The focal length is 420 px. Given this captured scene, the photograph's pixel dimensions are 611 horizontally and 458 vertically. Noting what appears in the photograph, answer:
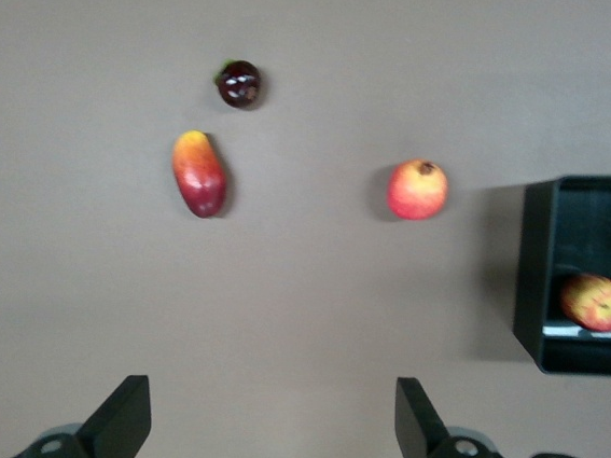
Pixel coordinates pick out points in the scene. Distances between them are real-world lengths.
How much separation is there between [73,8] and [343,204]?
1.595 ft

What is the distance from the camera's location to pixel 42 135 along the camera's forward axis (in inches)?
24.90

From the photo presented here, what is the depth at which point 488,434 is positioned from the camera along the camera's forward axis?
62.3 cm

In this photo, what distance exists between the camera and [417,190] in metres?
0.524

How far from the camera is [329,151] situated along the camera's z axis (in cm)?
60.1

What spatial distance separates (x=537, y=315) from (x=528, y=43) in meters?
0.357

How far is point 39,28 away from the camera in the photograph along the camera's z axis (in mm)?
617

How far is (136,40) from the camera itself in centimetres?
60.6

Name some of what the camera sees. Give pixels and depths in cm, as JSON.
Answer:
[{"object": "apple", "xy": [597, 303], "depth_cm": 52.2}, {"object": "box", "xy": [538, 271], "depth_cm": 51.9}]

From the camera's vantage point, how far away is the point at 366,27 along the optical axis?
22.79 inches

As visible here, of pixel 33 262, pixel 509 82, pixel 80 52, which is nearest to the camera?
pixel 509 82

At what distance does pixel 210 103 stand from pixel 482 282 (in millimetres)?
470

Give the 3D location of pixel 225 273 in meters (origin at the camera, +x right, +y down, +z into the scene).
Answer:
(-0.122, 0.068, 0.633)

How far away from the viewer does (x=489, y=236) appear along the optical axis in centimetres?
59.4

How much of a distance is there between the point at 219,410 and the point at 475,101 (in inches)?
23.58

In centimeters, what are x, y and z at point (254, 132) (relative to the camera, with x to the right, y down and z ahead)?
(-7.3, -14.0, 60.7)

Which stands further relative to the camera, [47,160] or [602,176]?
[47,160]

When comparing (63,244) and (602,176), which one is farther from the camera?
(63,244)
